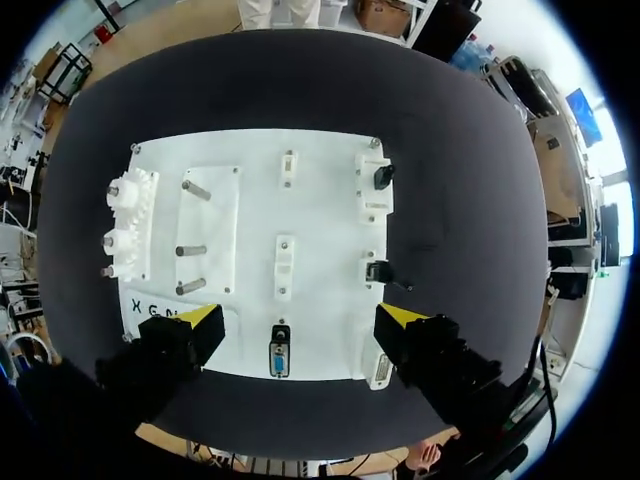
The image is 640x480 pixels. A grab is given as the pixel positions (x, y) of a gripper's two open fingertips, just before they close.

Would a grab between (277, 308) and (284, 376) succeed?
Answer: Yes

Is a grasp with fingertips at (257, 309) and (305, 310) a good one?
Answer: No

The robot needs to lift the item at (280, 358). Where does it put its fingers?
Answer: [[260, 343], [303, 345]]

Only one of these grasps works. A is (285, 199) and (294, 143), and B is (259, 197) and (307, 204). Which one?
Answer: A

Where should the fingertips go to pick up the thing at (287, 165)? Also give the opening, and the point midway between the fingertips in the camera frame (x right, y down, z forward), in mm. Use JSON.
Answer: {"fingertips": [[270, 167], [308, 173]], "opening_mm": 35, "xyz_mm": [-17, -58, 187]}

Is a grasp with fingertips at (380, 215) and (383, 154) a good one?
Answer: Yes

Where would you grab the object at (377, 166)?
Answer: [[348, 185], [402, 179]]

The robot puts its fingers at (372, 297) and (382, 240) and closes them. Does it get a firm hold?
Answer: Yes

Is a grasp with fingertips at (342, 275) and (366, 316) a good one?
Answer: No

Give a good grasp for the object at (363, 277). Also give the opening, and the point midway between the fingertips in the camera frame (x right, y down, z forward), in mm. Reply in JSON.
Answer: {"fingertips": [[367, 289], [383, 248]], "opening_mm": 37, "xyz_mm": [56, 30, 168]}

